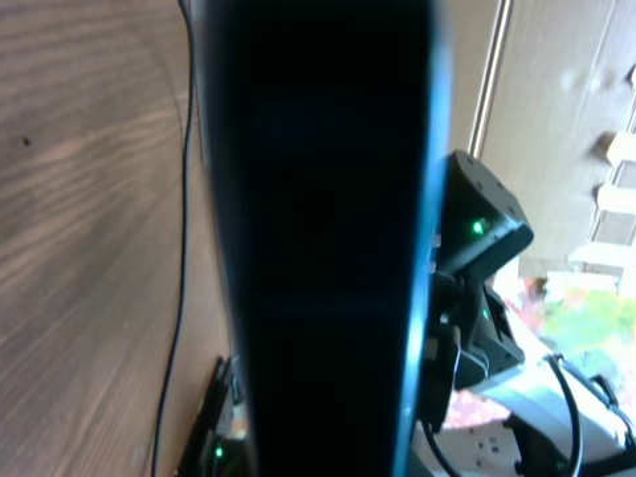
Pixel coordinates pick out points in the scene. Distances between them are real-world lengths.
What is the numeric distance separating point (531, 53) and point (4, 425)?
0.917m

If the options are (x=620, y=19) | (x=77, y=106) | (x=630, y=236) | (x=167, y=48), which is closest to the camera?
(x=77, y=106)

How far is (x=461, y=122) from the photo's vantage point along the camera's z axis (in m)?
0.861

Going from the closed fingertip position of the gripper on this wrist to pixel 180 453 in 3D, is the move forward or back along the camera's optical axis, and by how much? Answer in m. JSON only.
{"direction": "back", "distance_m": 0.035}

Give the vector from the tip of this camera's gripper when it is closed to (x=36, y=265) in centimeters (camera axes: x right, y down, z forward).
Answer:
(-14.5, -2.0, 12.7)

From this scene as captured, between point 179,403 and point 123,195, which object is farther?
point 179,403

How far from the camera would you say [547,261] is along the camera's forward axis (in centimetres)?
100.5

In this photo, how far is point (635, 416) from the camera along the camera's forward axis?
123.9 centimetres

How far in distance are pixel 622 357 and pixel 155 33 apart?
4.391 ft

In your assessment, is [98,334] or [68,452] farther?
[98,334]

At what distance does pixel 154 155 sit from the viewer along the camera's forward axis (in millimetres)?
355

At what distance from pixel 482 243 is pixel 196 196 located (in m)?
0.317

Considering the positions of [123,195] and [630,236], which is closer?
[123,195]

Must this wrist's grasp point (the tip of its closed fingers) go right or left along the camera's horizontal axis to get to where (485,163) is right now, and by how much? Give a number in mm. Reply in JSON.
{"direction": "right", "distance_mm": 353}

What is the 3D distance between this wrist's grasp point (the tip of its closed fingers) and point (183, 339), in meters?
0.393

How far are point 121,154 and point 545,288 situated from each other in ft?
3.392

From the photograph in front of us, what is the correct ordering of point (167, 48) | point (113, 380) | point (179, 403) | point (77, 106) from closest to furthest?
point (77, 106) → point (113, 380) → point (167, 48) → point (179, 403)

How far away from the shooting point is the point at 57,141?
233mm

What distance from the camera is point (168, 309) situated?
406 millimetres

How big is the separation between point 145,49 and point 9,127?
0.156 metres

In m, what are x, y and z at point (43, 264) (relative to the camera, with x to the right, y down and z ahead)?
(-0.142, 0.013, 0.227)

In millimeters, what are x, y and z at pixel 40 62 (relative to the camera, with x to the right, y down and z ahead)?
(-136, -86, 216)

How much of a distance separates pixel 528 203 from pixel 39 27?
3.088 ft

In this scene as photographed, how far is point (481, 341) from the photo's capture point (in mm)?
271

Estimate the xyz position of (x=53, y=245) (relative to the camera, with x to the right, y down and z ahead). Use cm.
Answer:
(-14.1, 0.4, 23.4)

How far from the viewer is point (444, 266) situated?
265mm

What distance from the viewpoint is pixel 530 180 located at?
35.84 inches
